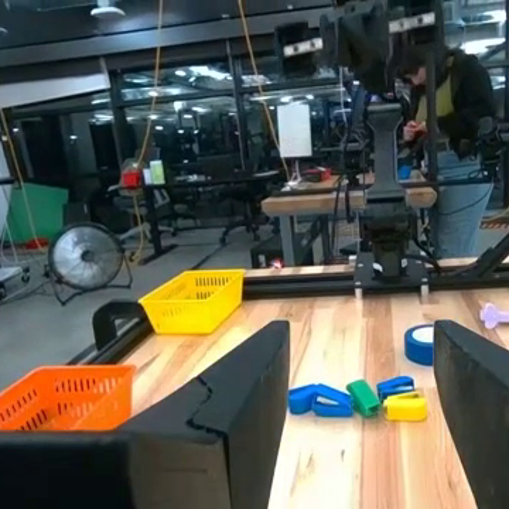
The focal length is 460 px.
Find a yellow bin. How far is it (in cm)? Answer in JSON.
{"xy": [188, 306], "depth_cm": 65.7}
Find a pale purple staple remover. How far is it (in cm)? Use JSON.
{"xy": [494, 317], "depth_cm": 61.8}
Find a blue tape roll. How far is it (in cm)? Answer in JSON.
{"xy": [419, 337], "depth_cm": 55.7}
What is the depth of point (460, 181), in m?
1.894
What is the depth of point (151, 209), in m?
4.236
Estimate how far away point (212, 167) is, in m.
4.162
